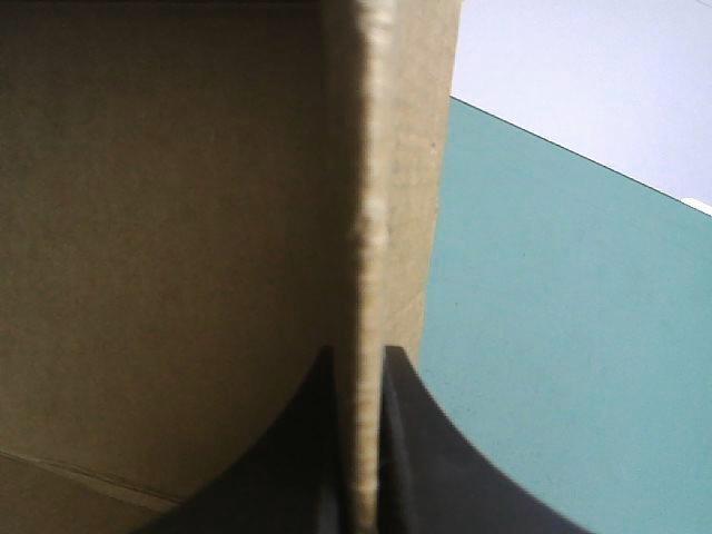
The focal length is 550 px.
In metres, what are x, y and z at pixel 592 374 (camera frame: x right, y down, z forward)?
(0.206, 0.116, 0.481)

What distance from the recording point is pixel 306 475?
7.2 cm

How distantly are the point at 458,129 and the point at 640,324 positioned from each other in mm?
251

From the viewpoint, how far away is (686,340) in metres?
0.511

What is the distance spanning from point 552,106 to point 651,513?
0.392 metres

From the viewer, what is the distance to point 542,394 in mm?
465

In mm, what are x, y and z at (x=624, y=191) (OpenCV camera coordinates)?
(276, -50, 566)

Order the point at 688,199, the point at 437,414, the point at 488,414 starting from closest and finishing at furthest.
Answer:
the point at 437,414, the point at 488,414, the point at 688,199

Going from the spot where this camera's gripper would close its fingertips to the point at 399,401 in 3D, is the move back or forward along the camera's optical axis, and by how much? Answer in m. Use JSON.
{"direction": "back", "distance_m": 0.029}

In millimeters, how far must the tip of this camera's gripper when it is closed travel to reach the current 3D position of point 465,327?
369

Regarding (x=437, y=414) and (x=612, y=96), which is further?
(x=612, y=96)

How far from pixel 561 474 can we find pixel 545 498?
2.4cm

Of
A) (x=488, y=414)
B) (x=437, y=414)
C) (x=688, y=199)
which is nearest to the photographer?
(x=437, y=414)

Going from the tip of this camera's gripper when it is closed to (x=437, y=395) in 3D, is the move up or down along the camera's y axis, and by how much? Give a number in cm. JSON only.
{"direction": "down", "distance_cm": 9.4}

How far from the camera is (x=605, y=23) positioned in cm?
65.2

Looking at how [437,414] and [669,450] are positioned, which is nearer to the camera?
[437,414]

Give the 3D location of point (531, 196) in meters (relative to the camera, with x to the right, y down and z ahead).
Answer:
(0.174, -0.044, 0.543)

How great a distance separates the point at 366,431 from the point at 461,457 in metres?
0.016

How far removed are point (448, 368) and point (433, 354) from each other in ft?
0.056

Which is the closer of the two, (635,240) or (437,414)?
(437,414)

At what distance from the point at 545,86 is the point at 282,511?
0.611 metres

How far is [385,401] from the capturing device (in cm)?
9.4

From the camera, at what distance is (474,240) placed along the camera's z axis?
0.512m

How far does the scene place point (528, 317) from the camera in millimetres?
491

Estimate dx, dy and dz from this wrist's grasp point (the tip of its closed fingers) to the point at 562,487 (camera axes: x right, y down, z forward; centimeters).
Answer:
(16.3, 16.3, 31.6)

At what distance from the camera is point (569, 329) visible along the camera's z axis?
1.618 ft

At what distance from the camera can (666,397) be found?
1.592ft
